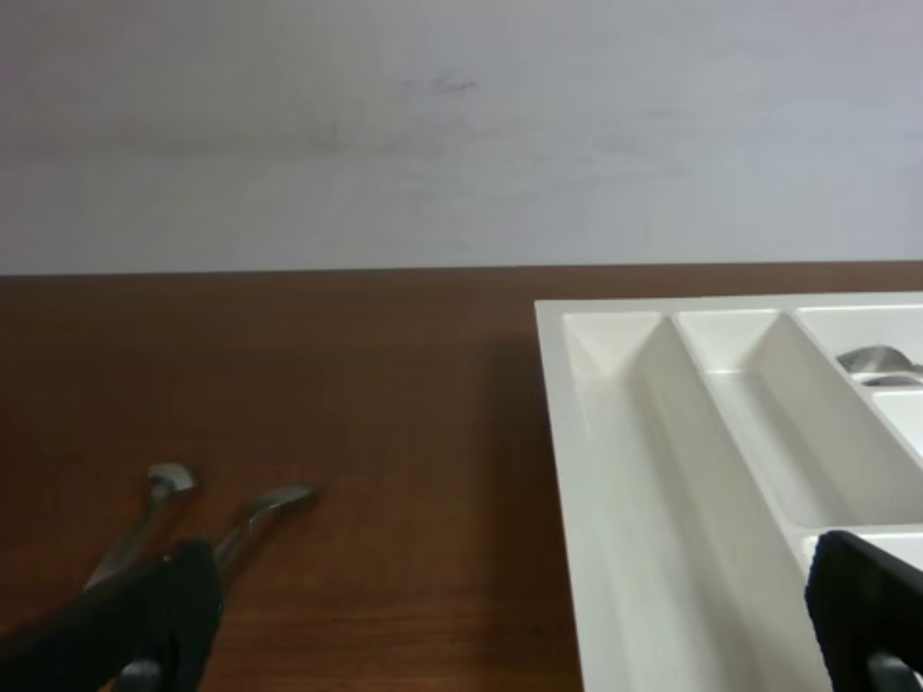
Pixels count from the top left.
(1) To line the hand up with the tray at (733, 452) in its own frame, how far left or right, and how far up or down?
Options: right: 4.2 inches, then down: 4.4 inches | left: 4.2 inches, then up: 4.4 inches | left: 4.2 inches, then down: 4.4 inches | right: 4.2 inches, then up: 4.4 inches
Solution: right: 4.2 inches, then down: 4.4 inches
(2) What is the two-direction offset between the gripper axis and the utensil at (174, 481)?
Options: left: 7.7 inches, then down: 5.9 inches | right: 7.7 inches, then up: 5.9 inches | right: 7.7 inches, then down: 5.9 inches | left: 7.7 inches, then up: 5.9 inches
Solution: left: 7.7 inches, then down: 5.9 inches
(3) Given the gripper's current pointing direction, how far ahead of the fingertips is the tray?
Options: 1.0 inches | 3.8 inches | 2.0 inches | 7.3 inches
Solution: 7.3 inches
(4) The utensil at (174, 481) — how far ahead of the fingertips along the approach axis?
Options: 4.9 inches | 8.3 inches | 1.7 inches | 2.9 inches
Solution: 8.3 inches
